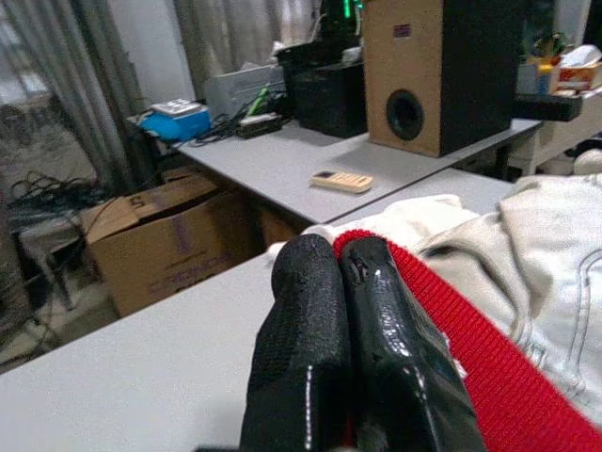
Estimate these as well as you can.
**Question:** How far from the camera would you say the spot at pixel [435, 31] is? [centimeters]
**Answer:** roughly 68.8 centimeters

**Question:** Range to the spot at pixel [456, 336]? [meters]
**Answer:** roughly 0.095 meters

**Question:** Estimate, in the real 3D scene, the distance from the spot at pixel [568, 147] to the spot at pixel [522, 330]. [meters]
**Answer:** roughly 0.941 meters

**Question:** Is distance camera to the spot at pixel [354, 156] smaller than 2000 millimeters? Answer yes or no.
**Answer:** yes

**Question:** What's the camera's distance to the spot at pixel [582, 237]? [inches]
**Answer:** roughly 12.5 inches

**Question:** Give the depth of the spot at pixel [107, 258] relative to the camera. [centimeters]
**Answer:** roughly 106.2 centimeters

